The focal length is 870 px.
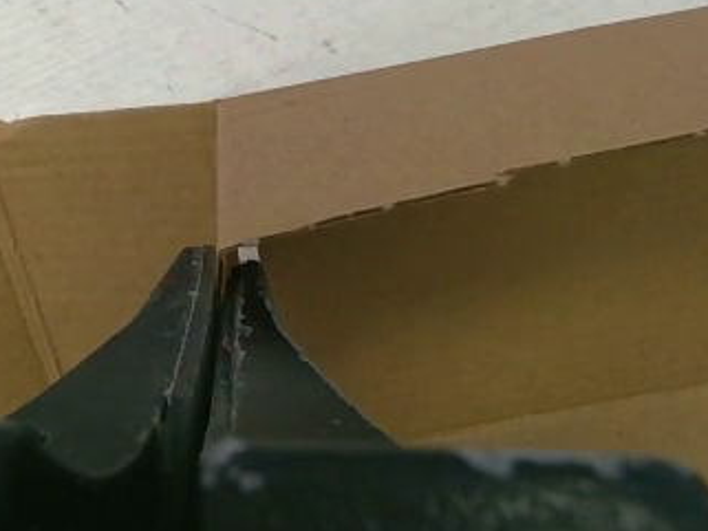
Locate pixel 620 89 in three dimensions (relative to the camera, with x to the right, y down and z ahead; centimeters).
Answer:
(4.1, -2.8, 13.8)

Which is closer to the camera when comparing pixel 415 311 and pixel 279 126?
pixel 279 126

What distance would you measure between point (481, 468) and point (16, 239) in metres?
0.159

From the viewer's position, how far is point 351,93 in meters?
0.152

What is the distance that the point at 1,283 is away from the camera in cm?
17.7

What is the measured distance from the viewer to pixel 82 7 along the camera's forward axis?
9.81 inches

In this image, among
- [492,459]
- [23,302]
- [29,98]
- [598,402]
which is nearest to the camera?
[492,459]

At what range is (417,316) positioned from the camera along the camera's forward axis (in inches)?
7.60

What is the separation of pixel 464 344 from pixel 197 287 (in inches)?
3.55

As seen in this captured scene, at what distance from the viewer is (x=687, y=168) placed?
18.4cm

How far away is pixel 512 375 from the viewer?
20.6 centimetres

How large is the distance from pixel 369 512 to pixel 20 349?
6.63 inches

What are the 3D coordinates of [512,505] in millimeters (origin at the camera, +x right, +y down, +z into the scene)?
(6, 9, 33)

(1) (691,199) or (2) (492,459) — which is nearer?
(2) (492,459)

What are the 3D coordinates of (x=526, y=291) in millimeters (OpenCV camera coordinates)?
(37, 5, 194)

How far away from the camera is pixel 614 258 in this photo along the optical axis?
0.193m

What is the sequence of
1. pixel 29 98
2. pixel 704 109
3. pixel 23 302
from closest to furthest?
pixel 704 109 → pixel 23 302 → pixel 29 98

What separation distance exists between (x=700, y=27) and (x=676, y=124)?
3.6 centimetres

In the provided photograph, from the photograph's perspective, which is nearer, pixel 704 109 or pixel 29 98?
pixel 704 109

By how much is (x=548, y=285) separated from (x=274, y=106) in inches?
2.98

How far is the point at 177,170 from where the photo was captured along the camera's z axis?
0.170m

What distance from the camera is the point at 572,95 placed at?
138 millimetres

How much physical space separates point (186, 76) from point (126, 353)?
16.4 cm
